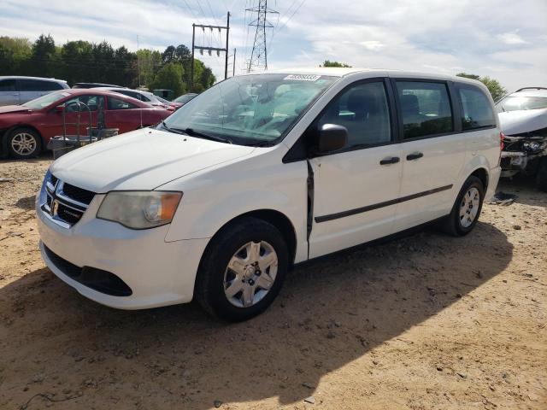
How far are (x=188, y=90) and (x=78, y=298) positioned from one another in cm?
7570

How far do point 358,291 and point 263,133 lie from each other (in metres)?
1.58

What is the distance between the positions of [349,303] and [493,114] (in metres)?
3.17

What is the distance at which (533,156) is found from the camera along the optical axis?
798cm

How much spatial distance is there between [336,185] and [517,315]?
1809mm

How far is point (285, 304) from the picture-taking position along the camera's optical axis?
11.7 ft

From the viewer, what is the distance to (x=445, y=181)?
464 centimetres

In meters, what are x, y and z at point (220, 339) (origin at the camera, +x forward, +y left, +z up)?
(3.04, 0.36, -0.90)

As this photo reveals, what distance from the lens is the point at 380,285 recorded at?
4.02 metres

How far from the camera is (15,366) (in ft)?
8.70

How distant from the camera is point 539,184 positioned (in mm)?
8008

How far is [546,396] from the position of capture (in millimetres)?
2688

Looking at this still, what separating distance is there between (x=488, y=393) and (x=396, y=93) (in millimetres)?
2490

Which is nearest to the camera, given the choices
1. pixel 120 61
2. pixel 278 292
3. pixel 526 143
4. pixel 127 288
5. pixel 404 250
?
pixel 127 288

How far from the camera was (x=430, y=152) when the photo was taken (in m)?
4.30

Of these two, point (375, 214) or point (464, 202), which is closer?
point (375, 214)

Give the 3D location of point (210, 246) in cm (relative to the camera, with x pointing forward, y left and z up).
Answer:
(289, 40, -26)

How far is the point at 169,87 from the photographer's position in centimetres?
6825

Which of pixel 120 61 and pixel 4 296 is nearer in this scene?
pixel 4 296

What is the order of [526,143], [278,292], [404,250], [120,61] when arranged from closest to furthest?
[278,292], [404,250], [526,143], [120,61]

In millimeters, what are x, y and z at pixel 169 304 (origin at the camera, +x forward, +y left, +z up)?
(2834, 644, -618)

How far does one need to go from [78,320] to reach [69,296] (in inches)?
14.6

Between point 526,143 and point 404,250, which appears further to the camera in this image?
point 526,143
